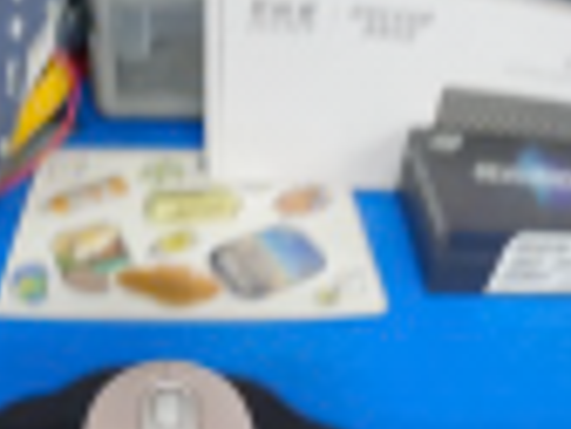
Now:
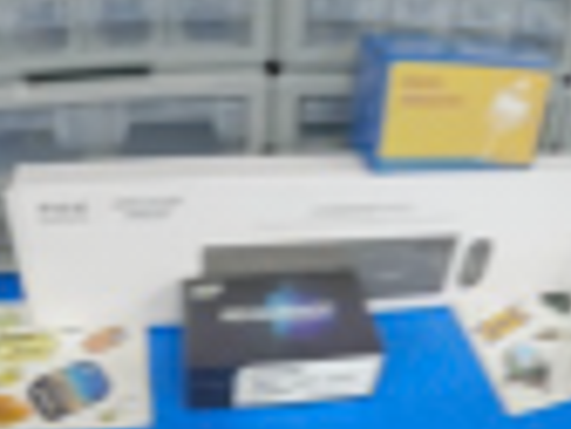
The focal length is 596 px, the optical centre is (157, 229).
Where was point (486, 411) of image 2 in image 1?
out of view
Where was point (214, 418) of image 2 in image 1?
[462, 306]
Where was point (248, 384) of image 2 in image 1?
[509, 262]
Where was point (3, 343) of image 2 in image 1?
[162, 200]
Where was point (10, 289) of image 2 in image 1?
[164, 135]
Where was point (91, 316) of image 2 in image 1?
[287, 169]
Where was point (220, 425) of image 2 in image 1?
[473, 315]
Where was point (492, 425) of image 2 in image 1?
out of view
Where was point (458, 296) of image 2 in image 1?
out of view
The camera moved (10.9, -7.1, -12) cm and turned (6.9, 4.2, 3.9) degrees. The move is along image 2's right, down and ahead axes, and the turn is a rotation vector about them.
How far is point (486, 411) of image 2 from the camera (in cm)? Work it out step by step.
In image 1: out of view, so can't triangulate
Estimated depth ≈ 40.5 cm
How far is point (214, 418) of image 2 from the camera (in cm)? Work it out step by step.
In image 1: (462, 306)
Lens distortion: too large to triangulate
Estimated depth ≈ 42.7 cm
